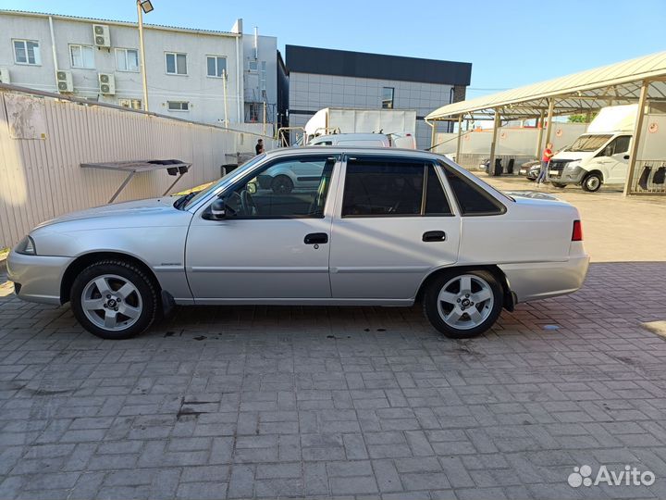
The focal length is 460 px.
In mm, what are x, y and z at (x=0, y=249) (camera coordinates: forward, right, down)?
(6363, -4647, -6)

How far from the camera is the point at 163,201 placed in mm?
4625

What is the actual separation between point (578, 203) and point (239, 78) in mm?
27388

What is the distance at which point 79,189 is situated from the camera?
7.99 m

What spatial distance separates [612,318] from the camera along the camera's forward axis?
489cm

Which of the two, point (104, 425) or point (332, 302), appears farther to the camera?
point (332, 302)

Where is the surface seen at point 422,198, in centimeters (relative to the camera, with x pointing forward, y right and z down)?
(406, 80, -46)

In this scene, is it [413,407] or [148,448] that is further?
[413,407]

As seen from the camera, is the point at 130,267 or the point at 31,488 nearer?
the point at 31,488

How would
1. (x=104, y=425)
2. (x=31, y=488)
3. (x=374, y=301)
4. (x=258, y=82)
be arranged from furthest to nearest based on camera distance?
(x=258, y=82) > (x=374, y=301) > (x=104, y=425) > (x=31, y=488)

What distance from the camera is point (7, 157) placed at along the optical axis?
20.8ft

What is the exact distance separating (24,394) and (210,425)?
55.3 inches

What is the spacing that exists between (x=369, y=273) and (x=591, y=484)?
216 centimetres

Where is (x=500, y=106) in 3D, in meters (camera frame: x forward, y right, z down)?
(24.20, 8.92, -7.65)

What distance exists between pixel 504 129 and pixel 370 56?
21.5 metres

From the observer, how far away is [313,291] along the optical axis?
4.05 m

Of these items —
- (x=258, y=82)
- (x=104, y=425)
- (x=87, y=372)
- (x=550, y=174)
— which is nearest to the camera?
(x=104, y=425)

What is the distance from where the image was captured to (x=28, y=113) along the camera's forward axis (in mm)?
6621

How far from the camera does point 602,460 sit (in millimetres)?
2621

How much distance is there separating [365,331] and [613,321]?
2.66 m

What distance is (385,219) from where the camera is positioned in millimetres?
3990

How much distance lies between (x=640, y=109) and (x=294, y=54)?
3397cm

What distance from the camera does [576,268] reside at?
4156 mm
